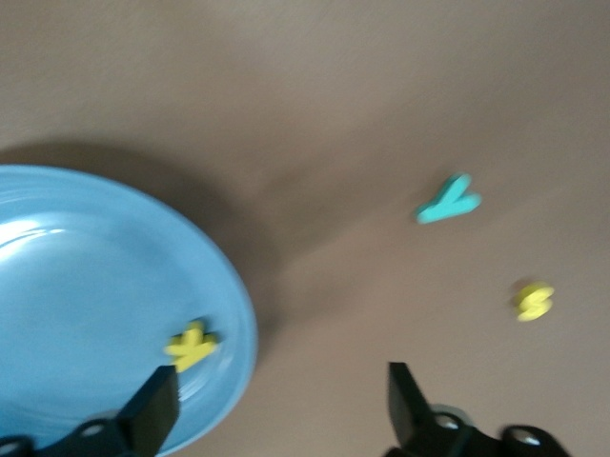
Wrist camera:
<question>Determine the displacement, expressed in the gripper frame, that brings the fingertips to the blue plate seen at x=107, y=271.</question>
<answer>left by 100 millimetres, up by 37 millimetres and forward by 40 millimetres</answer>
